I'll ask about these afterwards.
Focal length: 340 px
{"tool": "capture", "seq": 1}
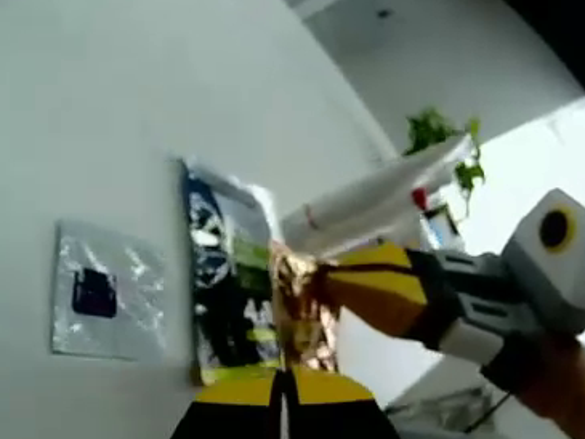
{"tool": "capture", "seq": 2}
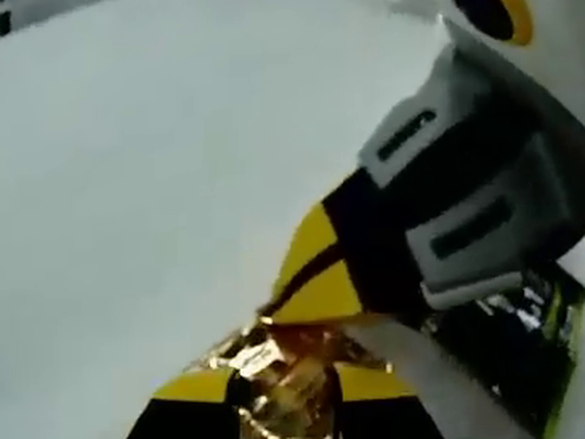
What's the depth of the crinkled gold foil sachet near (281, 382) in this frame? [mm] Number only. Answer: 123
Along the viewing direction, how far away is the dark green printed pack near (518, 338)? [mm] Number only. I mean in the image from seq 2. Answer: 140
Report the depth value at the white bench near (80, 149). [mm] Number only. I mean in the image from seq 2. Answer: 214
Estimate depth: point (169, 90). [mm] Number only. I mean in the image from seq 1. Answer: 250
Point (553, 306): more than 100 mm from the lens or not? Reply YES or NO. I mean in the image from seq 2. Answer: YES
